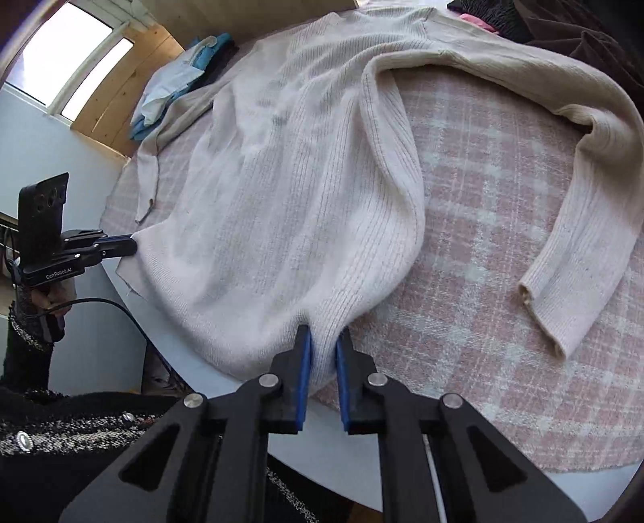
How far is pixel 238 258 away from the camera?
0.694ft

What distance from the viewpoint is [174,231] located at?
26.1 centimetres

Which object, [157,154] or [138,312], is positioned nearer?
[138,312]

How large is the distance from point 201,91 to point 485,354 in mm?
577

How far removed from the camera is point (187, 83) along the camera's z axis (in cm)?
33.8

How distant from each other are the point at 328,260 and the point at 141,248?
22.7 centimetres

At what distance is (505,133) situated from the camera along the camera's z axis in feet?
0.46

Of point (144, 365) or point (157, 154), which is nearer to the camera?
point (157, 154)

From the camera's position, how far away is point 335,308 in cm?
12.7

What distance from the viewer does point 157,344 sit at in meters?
0.26

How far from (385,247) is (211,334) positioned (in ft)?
0.53

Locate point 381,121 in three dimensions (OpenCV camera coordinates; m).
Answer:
(0.041, -0.104, 0.149)

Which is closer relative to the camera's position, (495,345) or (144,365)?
(495,345)

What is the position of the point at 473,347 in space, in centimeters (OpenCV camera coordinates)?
(9.3, 4.9, 12.8)

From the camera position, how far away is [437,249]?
15.1 centimetres

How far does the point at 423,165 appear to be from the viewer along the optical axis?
167 mm

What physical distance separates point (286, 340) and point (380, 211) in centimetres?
9.7
